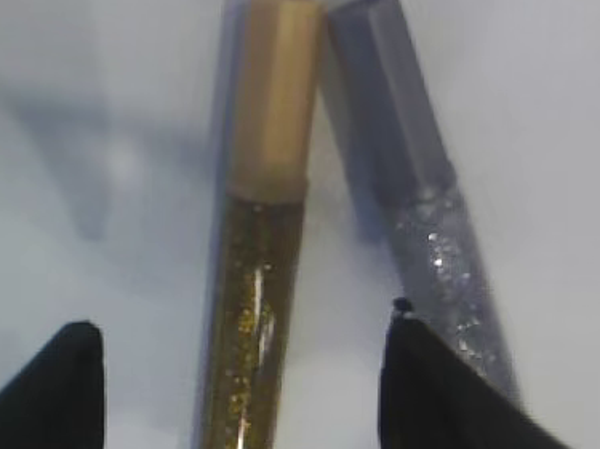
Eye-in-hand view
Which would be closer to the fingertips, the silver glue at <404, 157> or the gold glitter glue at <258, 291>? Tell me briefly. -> The nearer one: the gold glitter glue.
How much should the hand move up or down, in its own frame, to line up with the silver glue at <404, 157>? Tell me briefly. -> It's 1.2 inches up in the gripper's frame.
